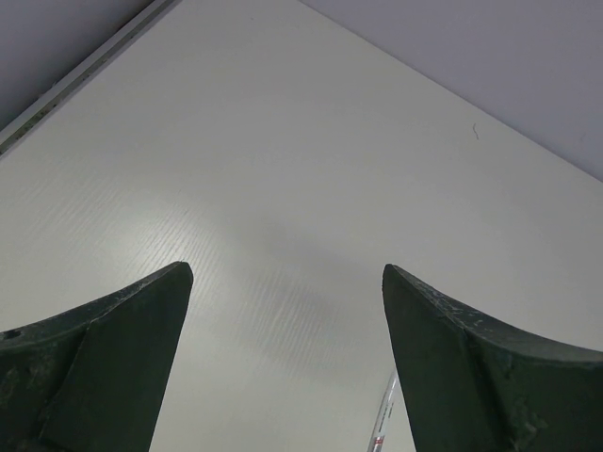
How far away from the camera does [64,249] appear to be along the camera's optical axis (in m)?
0.33

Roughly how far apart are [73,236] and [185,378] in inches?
6.53

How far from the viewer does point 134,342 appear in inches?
4.07

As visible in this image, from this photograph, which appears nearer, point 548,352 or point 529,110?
point 548,352

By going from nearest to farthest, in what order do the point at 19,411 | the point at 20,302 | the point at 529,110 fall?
the point at 19,411 → the point at 20,302 → the point at 529,110

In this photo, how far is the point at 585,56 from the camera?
0.51m

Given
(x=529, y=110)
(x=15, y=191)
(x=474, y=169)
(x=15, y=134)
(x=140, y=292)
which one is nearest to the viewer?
(x=140, y=292)

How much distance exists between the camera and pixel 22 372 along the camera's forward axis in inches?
2.49

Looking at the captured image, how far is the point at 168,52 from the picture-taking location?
0.46 meters

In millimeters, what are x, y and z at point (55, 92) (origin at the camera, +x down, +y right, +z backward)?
(-152, -275, -409)

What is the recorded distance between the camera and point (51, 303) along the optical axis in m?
0.31

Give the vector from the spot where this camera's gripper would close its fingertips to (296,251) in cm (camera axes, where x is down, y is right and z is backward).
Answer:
(0.7, -0.6, -25.3)

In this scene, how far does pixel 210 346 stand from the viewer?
1.100 ft

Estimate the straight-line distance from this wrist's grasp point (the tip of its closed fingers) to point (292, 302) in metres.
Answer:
0.23

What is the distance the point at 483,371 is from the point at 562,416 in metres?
0.02

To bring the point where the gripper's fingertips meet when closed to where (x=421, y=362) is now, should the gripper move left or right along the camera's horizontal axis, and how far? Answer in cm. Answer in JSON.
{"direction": "right", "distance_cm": 3.2}

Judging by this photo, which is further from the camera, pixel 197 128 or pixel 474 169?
pixel 474 169

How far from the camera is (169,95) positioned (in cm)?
43.7

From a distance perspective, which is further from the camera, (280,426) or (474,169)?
(474,169)

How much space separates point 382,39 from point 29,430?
0.65 meters

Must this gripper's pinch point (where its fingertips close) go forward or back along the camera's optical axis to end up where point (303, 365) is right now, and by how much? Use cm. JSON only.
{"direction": "forward", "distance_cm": 20.4}

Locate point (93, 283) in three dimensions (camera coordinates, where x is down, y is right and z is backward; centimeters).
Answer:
(4.9, -18.5, -32.7)

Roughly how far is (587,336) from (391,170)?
337 mm

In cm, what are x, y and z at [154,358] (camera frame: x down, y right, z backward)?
(4.1, -4.6, -11.7)

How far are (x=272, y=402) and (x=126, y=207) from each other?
234 millimetres

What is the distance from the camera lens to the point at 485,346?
6.9 cm

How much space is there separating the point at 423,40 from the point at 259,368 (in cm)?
53.1
